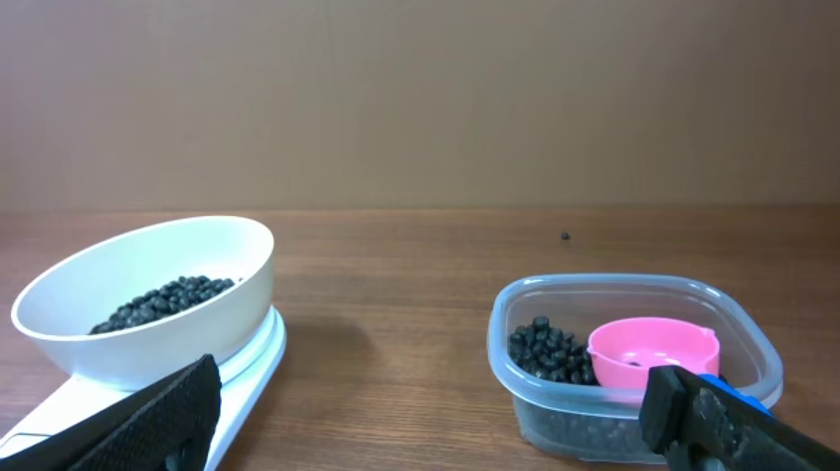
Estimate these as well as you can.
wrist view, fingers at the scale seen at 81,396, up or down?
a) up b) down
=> b
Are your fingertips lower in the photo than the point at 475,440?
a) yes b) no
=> b
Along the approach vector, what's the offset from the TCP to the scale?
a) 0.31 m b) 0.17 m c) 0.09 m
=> b
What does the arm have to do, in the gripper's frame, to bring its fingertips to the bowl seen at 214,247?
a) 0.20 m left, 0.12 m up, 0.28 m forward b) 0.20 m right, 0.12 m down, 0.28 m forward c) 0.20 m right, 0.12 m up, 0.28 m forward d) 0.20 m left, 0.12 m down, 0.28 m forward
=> d
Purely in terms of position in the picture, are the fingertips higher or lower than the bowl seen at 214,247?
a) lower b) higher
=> a
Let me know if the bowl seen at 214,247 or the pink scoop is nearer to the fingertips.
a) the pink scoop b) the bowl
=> a
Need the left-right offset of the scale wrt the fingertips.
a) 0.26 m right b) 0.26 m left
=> b
